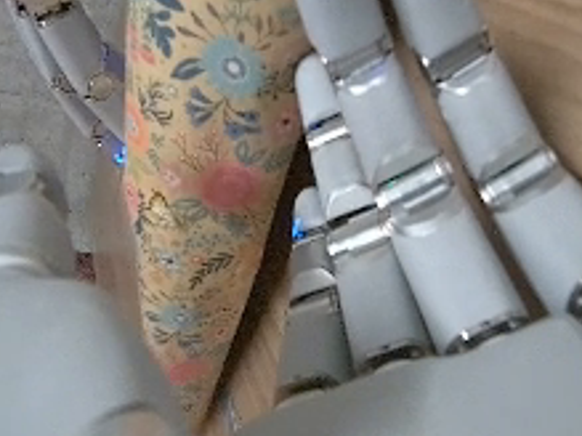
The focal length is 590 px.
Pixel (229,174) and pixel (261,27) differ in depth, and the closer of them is pixel (261,27).
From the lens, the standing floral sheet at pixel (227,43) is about 17.3 centimeters away.
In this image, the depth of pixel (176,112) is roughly 19.2 centimeters.
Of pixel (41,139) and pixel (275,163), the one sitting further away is pixel (41,139).
